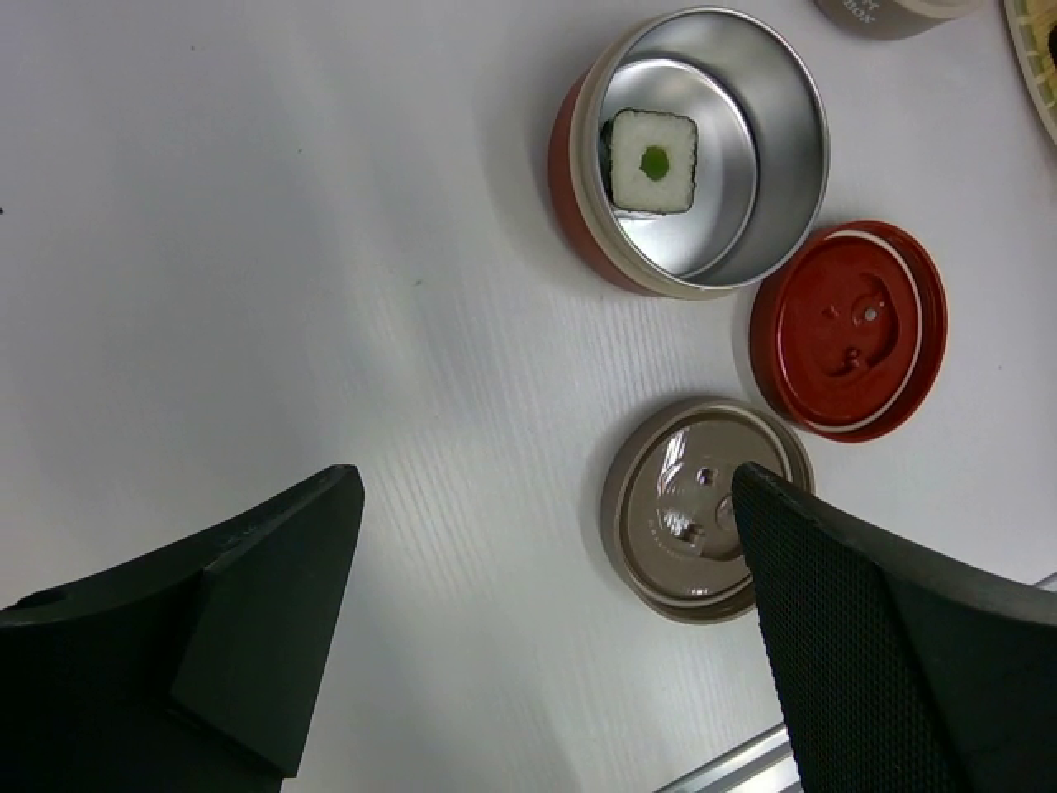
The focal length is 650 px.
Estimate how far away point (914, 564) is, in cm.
8.7
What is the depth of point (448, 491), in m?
0.292
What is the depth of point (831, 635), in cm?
9.7
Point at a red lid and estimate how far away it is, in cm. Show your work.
Pixel: (849, 321)
Edges: (848, 225), (848, 440)
Size in pixels = 440 - 225 = 215 px
True size ≈ 11.5 cm
Depth = focal length × true size / size in pixels = 650 × 11.5 / 215 = 34.8 cm
